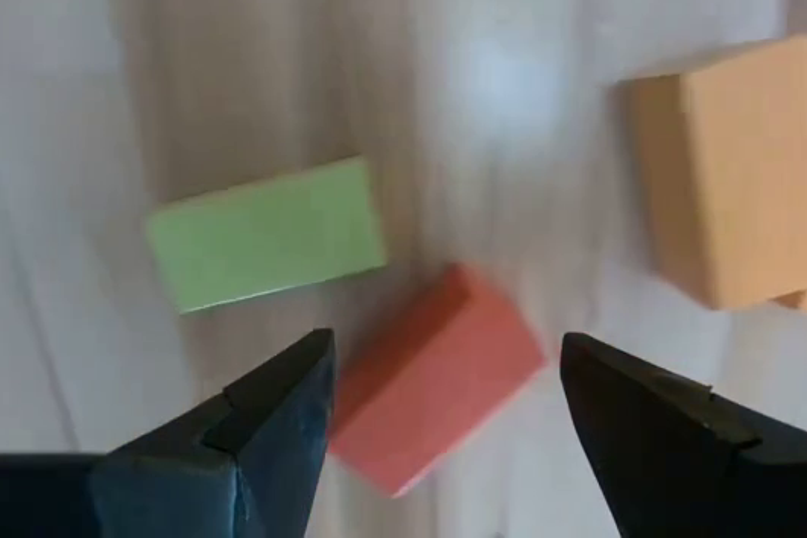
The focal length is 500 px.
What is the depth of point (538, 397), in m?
0.16
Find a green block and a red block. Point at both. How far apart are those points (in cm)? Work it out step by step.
Green block: at (265, 233), depth: about 13.1 cm
Red block: at (435, 370), depth: about 12.8 cm
Offset in the image plane: about 5.7 cm
Depth offset = 13.1 - 12.8 = 0.3 cm
Distance = sqrt(offset in the image plane^2 + depth offset^2) = sqrt(5.7^2 + 0.3^2) = 5.7 cm
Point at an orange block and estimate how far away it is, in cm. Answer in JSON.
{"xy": [734, 170], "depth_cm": 11.3}
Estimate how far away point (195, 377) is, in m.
0.16
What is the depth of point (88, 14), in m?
0.13
